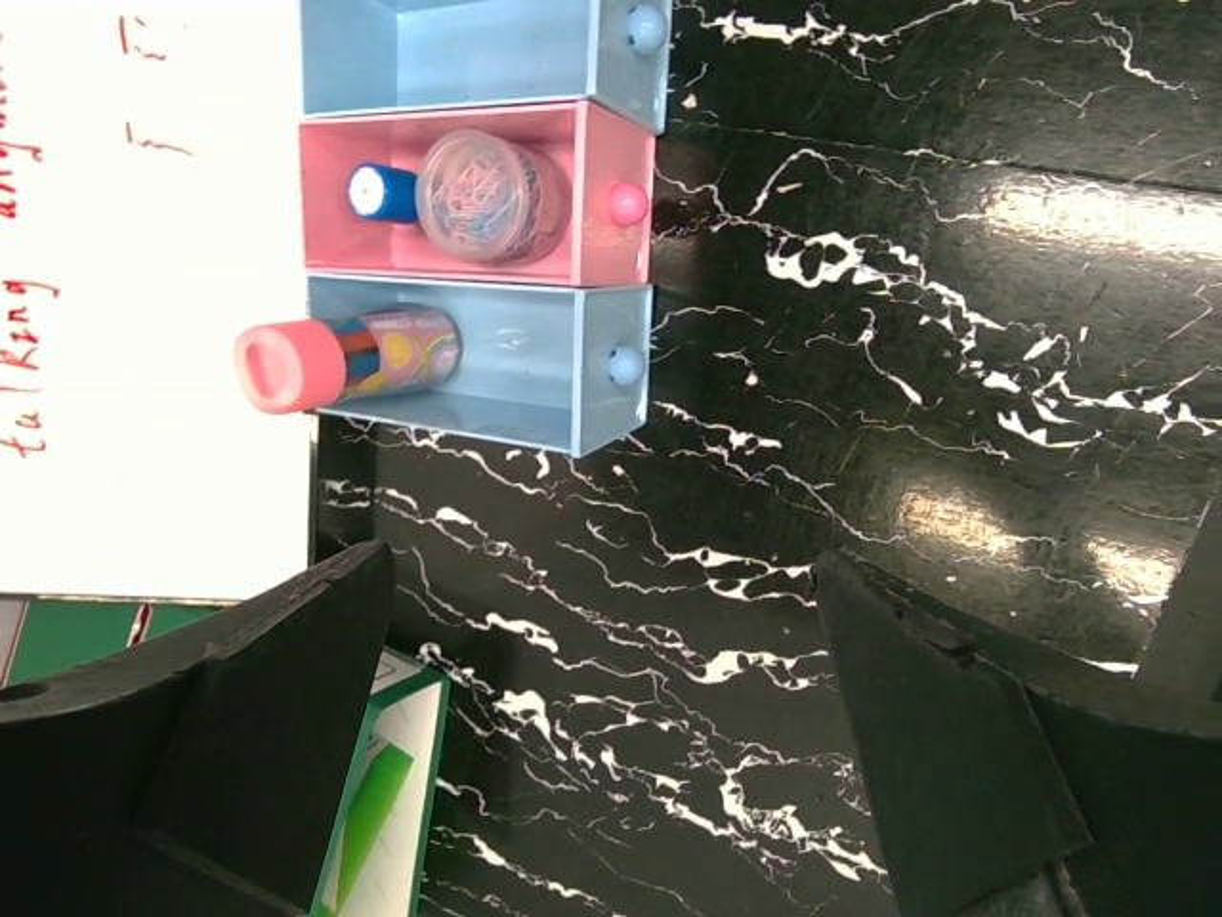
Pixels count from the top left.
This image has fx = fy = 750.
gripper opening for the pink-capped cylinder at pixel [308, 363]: 36 millimeters
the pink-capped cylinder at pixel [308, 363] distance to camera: 332 millimeters
